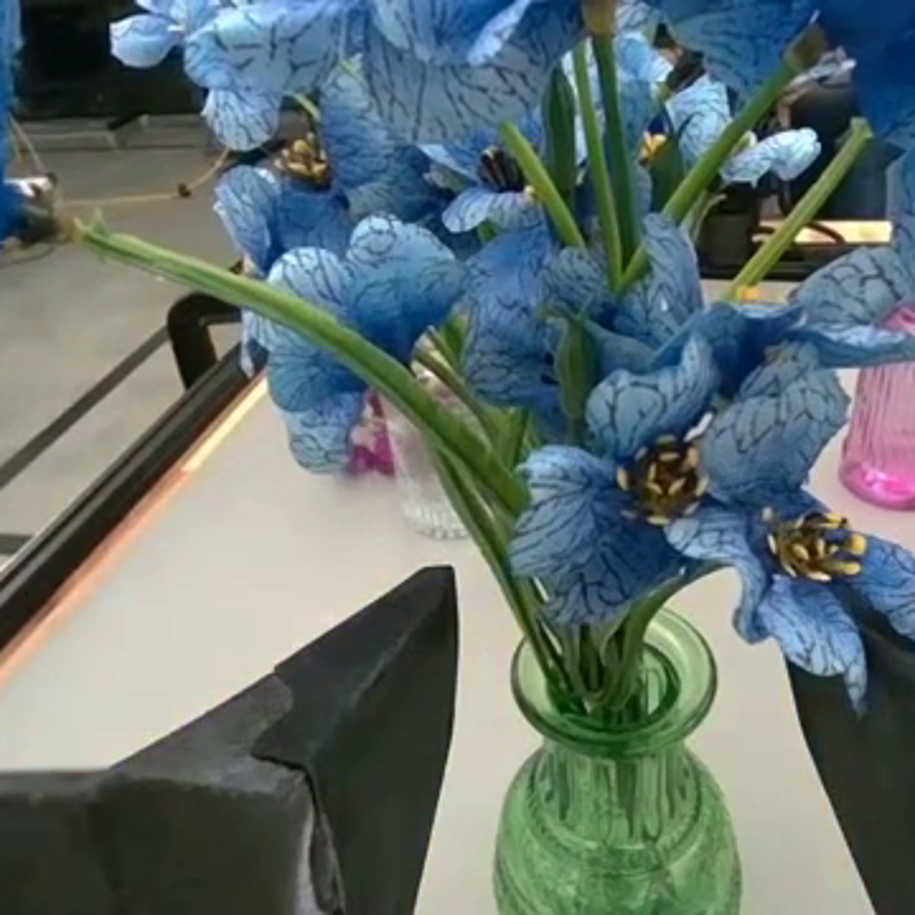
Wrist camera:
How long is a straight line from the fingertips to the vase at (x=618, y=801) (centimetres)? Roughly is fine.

12 cm

